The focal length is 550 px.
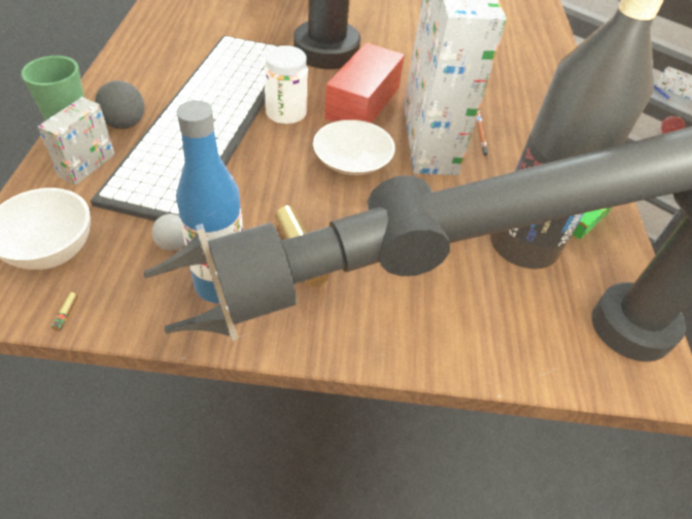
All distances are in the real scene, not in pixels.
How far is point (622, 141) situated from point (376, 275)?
0.29m

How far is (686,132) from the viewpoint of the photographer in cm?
45.6

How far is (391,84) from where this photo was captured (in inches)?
34.08

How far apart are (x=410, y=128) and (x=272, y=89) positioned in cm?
20.7

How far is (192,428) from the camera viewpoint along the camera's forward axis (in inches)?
54.38

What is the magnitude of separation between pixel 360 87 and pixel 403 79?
0.522 feet

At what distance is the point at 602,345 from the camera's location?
615mm

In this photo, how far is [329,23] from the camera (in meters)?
0.90

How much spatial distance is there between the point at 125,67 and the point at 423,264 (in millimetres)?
656

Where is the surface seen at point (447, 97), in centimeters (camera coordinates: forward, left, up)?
(68.5, -12.4, 19.9)

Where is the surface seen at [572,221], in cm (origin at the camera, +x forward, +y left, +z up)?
(62.2, -24.9, 4.1)

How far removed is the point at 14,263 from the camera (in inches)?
22.72

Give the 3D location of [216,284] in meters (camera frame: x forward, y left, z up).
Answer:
(0.485, 0.114, -0.022)

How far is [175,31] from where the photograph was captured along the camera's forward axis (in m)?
0.98

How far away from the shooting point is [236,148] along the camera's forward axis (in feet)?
2.55

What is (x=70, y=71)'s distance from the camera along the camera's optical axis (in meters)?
0.72

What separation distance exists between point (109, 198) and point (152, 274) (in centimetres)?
26.5
